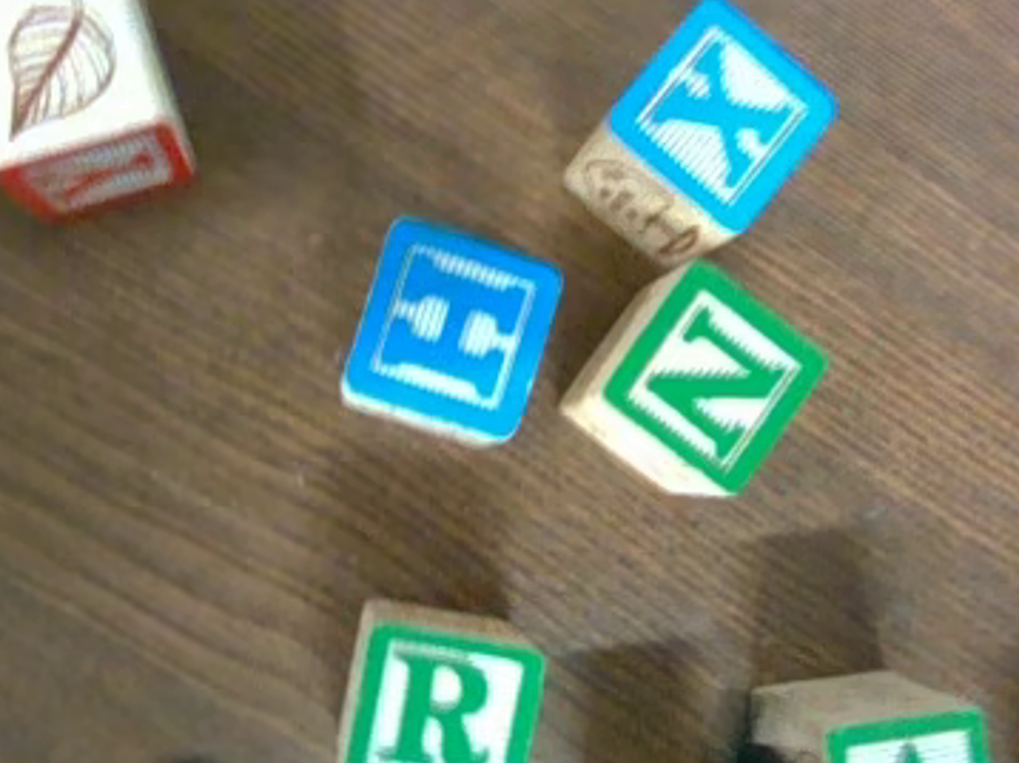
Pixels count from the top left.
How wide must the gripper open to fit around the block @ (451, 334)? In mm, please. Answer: It measures about 29 mm.
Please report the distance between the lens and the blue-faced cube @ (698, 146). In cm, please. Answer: Its depth is about 15.7 cm.
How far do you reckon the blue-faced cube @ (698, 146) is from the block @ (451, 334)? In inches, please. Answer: Around 2.1 in.
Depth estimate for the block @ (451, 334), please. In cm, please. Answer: It's about 15.3 cm away.
